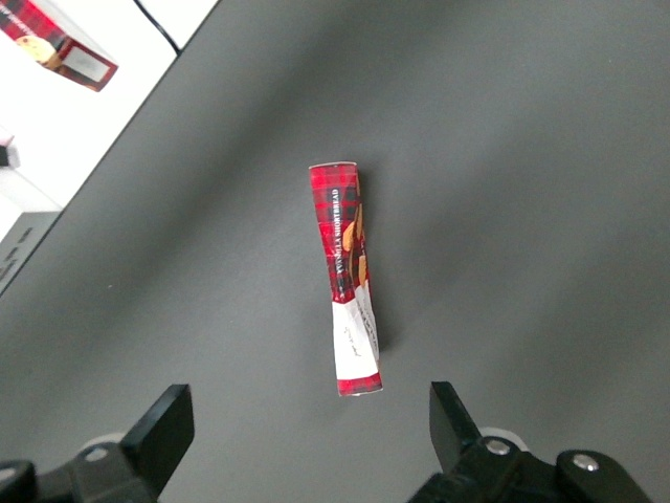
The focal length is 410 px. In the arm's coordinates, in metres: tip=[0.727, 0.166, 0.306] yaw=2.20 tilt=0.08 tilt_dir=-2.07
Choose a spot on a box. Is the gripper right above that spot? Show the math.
Box: pixel (348, 279)
Where the gripper would land: (330, 294)
Error right in the picture ≈ 0.015 m
Error up in the picture ≈ 0.014 m
Picture right, in the arm's axes = (cos(yaw), sin(yaw)) = (cos(2.20), sin(2.20)) = (-0.589, 0.808)
Picture up, in the arm's axes = (-sin(yaw), cos(yaw)) = (-0.808, -0.589)
Move = error right × picture right + error up × picture up = 0.015 × (-0.589, 0.808) + 0.014 × (-0.808, -0.589) = (-0.020, 0.004) m
Target = tip + move = (0.727, 0.166) + (-0.020, 0.004) = (0.707, 0.170) m
Distance to move = √((-0.020)² + 0.004²) = 0.02040 m
Lined up (within 0.02 m)? 0.02040 ≥ 0.02, so no
